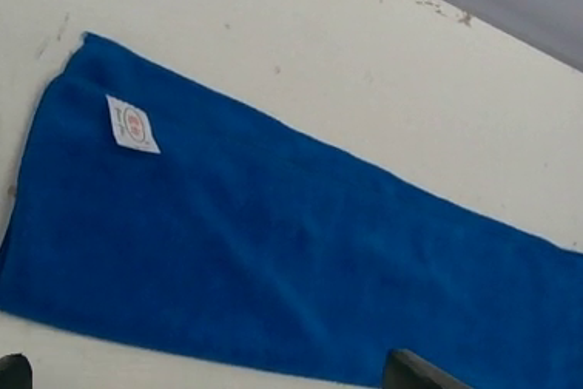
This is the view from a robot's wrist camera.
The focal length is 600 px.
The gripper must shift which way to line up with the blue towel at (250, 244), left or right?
right

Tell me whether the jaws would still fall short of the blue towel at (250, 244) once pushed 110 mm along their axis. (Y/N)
Y

